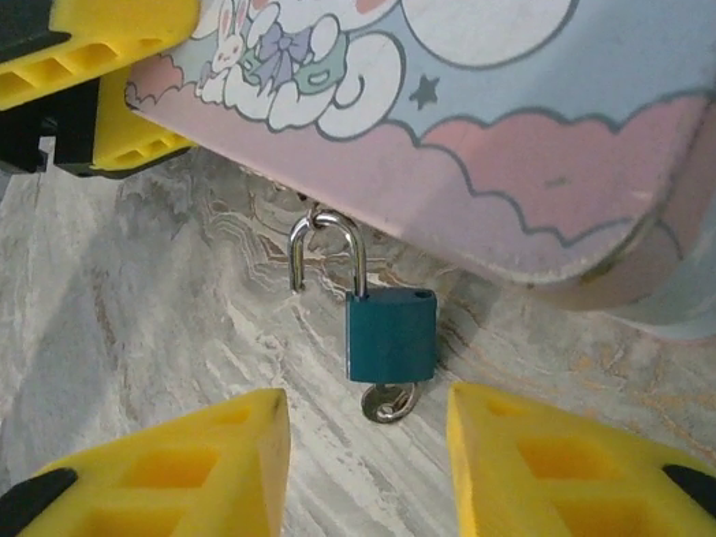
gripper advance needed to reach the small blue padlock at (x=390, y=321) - 43 millimetres
